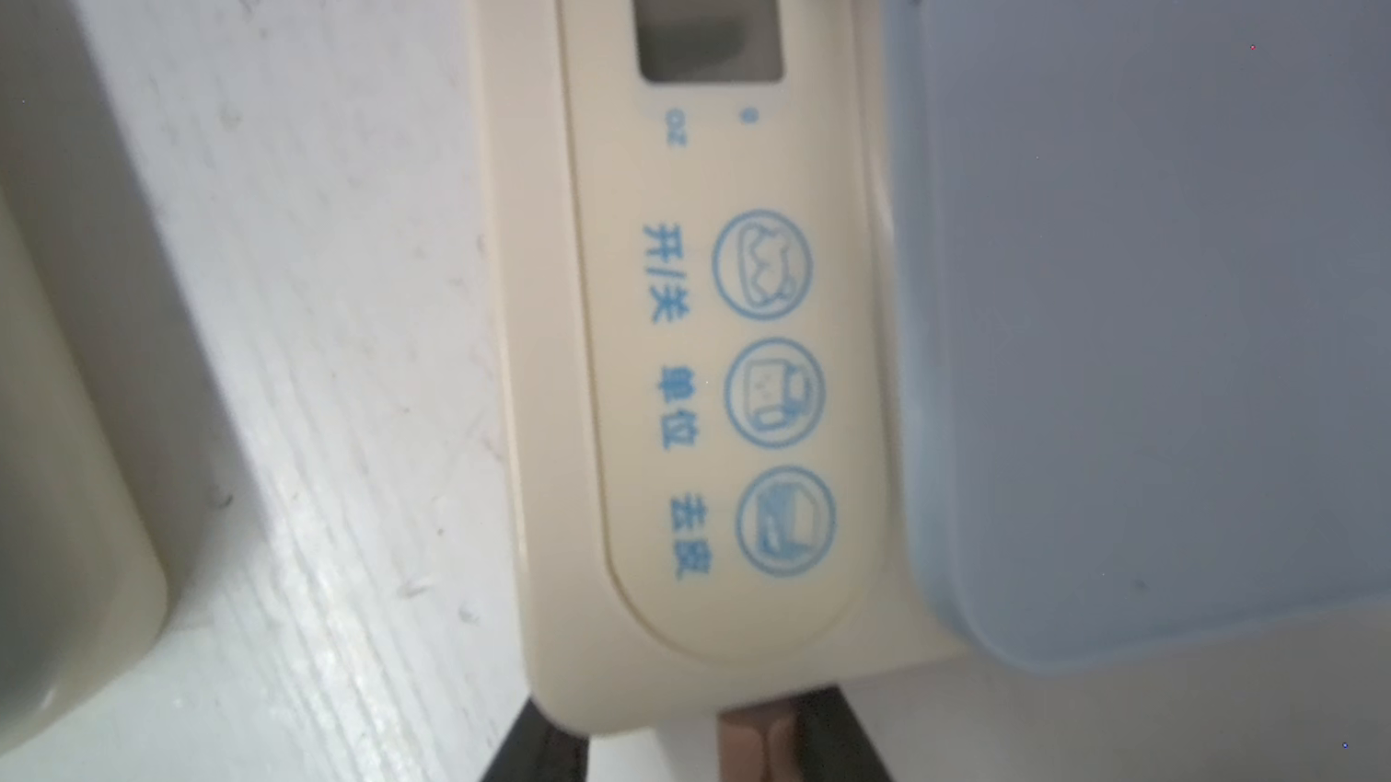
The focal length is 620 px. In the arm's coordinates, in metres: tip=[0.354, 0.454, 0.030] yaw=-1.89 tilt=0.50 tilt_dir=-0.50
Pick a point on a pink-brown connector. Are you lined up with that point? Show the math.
Pink-brown connector: pixel (759, 773)
Going straight down, the gripper lands at: (681, 679)
Offset right in the picture ≈ 0.008 m
Offset up in the picture ≈ -0.002 m
Picture right, in the arm's axes = (cos(yaw), sin(yaw)) = (cos(-1.89), sin(-1.89)) = (-0.314, -0.949)
Picture up, in the arm's axes = (-sin(yaw), cos(yaw)) = (0.949, -0.314)
Move = offset right · picture right + offset up · picture up = 0.008 · (-0.314, -0.949) + (-0.002) · (0.949, -0.314) = (-0.004, -0.007) m
New position = tip + move = (0.354, 0.454) + (-0.004, -0.007) = (0.350, 0.447) m
Length of the move = √((-0.004)² + (-0.007)²) = 0.008 m
Lined up (within 0.02 m)? 0.008 < 0.02, so yes
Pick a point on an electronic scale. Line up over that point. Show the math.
Electronic scale: pixel (745, 398)
Going straight down, the gripper lands at: (681, 679)
Offset right in the picture ≈ 0.004 m
Offset up in the picture ≈ 0.042 m
Picture right, in the arm's axes = (cos(yaw), sin(yaw)) = (cos(-1.89), sin(-1.89)) = (-0.314, -0.949)
Picture up, in the arm's axes = (-sin(yaw), cos(yaw)) = (0.949, -0.314)
Move = offset right · picture right + offset up · picture up = 0.004 · (-0.314, -0.949) + 0.042 · (0.949, -0.314) = (0.039, -0.017) m
New position = tip + move = (0.354, 0.454) + (0.039, -0.017) = (0.393, 0.437) m
Length of the move = √(0.039² + (-0.017)²) = 0.043 m
Lined up before moving (within 0.02 m)? 0.043 ≥ 0.02, so no
